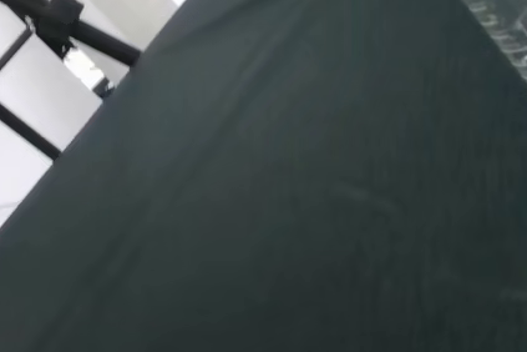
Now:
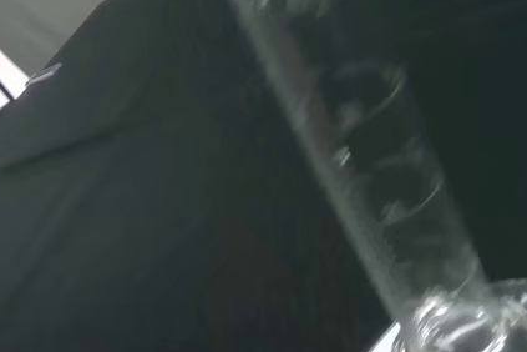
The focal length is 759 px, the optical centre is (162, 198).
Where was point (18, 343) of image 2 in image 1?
[213, 189]
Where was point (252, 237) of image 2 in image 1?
[488, 52]
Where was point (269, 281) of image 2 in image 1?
[510, 96]
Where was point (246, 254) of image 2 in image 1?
[479, 70]
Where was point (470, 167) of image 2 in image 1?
out of view
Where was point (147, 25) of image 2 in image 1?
out of view
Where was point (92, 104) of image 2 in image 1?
out of view
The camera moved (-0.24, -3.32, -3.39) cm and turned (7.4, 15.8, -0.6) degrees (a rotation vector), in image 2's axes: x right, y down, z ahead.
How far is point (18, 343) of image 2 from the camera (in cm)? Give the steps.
Match in image 1: (213, 189)
Lens distortion: small
Corrected for the turn = (213, 189) rotated by (-7.4, -15.8, 0.6) degrees = (0, 288)
Parallax in y = 288 - 343 = -55 px
Pixels from centre = 288 - 198 = 90 px
Depth = (focal length · move down - pixels from centre · move ahead) / parallax = (759 · (-3.32) - 90 · (-3.39)) / (-55) = (-2519.88 - (-305.1)) / (-55) = -2214.78 / (-55) = 40.3 cm
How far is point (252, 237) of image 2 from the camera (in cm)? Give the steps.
Match in image 1: (488, 52)
Lens distortion: small
Corrected for the turn = (488, 52) rotated by (-7.4, -15.8, 0.6) degrees = (259, 161)
Parallax in y = 161 - 237 = -76 px
Pixels from centre = 161 - 198 = -37 px
Depth = (focal length · move down - pixels from centre · move ahead) / parallax = (759 · (-3.32) - (-37) · (-3.39)) / (-76) = (-2519.88 - 125.43) / (-76) = -2645.31 / (-76) = 34.8 cm
